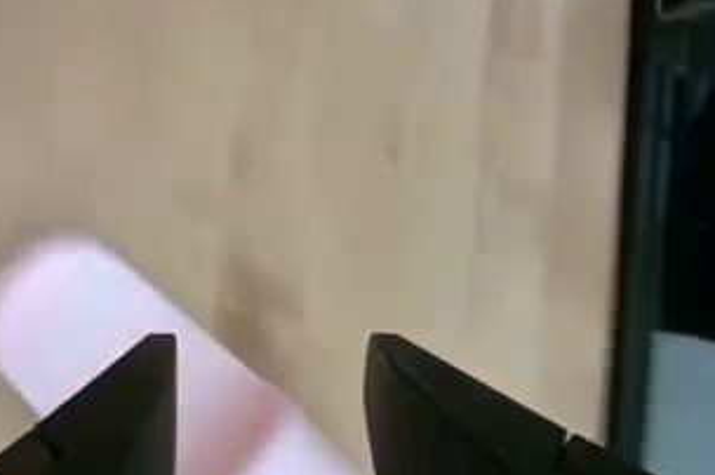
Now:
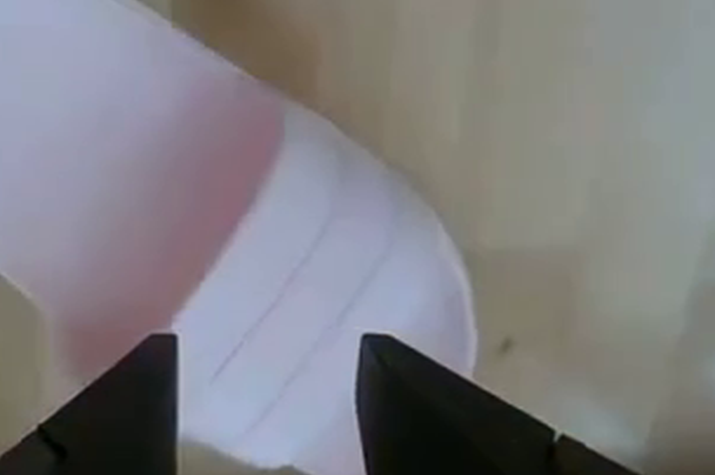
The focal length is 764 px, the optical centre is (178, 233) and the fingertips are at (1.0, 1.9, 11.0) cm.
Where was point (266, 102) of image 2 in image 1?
[267, 387]
